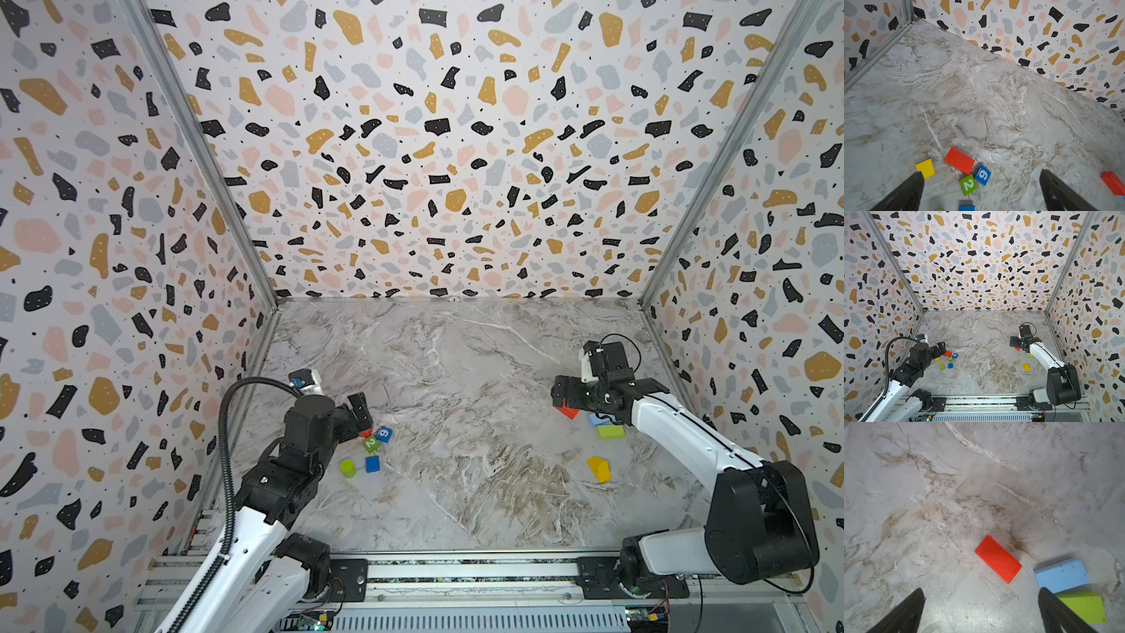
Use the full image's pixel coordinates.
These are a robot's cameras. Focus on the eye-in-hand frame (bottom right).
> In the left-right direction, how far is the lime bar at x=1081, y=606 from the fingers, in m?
right by 0.128
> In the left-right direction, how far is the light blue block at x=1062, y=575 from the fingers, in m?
right by 0.108
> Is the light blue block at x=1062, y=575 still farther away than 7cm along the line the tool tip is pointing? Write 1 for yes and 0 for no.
0
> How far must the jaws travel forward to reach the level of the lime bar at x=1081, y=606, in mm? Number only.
30
